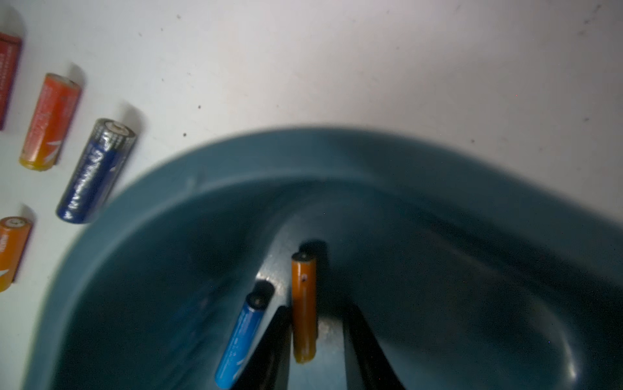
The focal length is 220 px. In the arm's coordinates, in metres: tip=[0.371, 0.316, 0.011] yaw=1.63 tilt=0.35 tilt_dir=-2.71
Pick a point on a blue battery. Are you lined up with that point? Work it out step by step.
Blue battery: pixel (240, 340)
Where the gripper would land: (312, 319)
Gap right in the image ≈ -0.030 m
Gap up in the image ≈ -0.007 m
Image right, in the arm's axes = (cos(yaw), sin(yaw)) = (cos(1.63), sin(1.63)) = (-0.059, 0.998)
Image up, in the arm's axes = (-sin(yaw), cos(yaw)) = (-0.998, -0.059)
Move = gap right * image right + gap up * image up = -0.030 * (-0.059, 0.998) + (-0.007) * (-0.998, -0.059) = (0.009, -0.030) m
Goal = tip + move = (0.371, 0.316) + (0.009, -0.030) = (0.380, 0.286) m
Length of the move = sqrt(0.009^2 + (-0.030)^2) = 0.031 m
Lined up (within 0.02 m)? 0.031 >= 0.02, so no
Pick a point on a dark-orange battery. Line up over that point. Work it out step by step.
Dark-orange battery: pixel (304, 304)
Where the gripper would land: (312, 319)
Gap right in the image ≈ -0.002 m
Gap up in the image ≈ 0.012 m
Image right, in the arm's axes = (cos(yaw), sin(yaw)) = (cos(1.63), sin(1.63)) = (-0.059, 0.998)
Image up, in the arm's axes = (-sin(yaw), cos(yaw)) = (-0.998, -0.059)
Move = gap right * image right + gap up * image up = -0.002 * (-0.059, 0.998) + 0.012 * (-0.998, -0.059) = (-0.012, -0.003) m
Goal = tip + move = (0.371, 0.316) + (-0.012, -0.003) = (0.359, 0.313) m
Length of the move = sqrt((-0.012)^2 + (-0.003)^2) = 0.012 m
Lined up before moving (within 0.02 m)? 0.012 < 0.02, so yes
